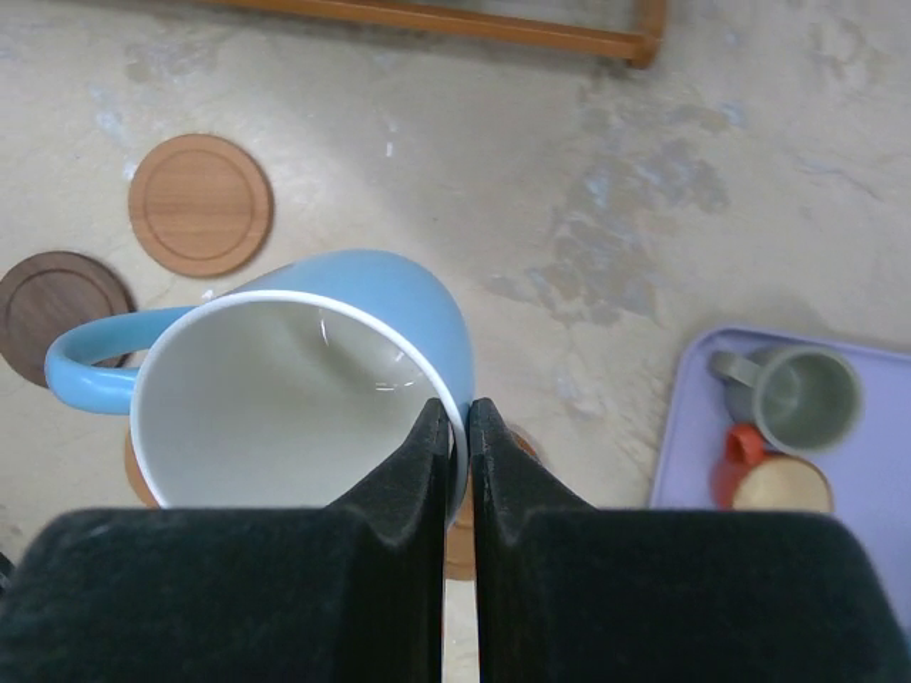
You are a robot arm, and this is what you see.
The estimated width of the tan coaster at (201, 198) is 0.090 m.
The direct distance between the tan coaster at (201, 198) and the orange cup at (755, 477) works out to 0.383 m.
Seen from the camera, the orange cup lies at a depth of 0.331 m.
